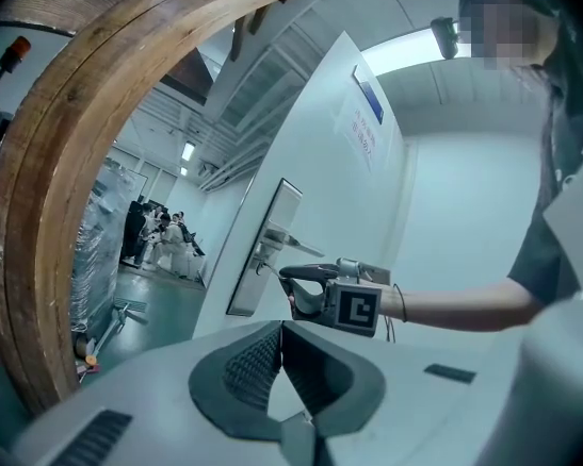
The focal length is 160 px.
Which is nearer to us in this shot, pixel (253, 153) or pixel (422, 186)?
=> Pixel (422, 186)
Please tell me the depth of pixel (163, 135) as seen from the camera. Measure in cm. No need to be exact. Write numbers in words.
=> Two hundred seventy-three centimetres
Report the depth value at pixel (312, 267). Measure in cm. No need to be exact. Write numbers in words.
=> Thirty centimetres
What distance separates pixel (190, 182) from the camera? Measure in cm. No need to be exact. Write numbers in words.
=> Three hundred thirty-four centimetres
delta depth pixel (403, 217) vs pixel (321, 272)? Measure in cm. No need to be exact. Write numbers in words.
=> Sixty-three centimetres
